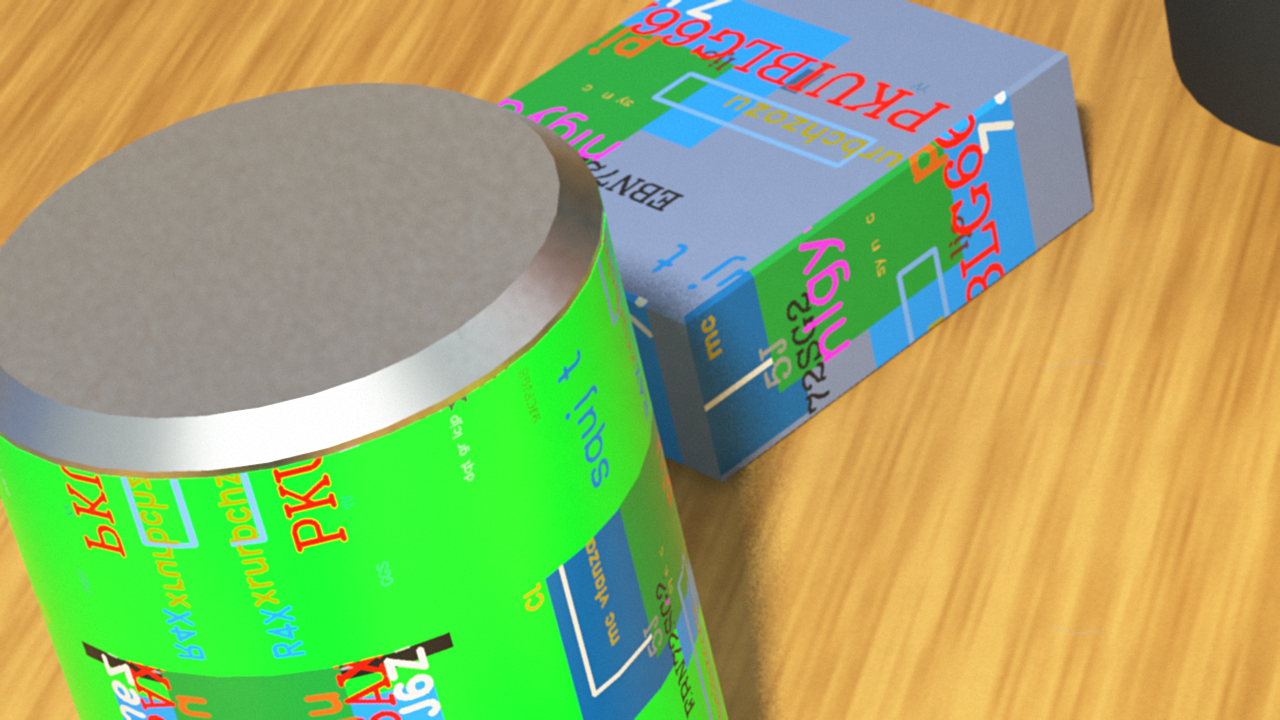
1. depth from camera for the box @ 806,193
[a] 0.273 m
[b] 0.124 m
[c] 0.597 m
c
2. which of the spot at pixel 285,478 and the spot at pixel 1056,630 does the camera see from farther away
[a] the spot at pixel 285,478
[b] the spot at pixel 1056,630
b
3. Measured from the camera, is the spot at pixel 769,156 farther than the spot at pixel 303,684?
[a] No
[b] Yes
b
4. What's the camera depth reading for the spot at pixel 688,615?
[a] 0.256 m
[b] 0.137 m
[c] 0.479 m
c
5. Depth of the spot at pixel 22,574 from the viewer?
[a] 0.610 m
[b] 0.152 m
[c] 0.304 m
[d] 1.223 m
a
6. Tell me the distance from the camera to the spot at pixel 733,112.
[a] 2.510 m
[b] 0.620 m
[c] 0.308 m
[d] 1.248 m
b
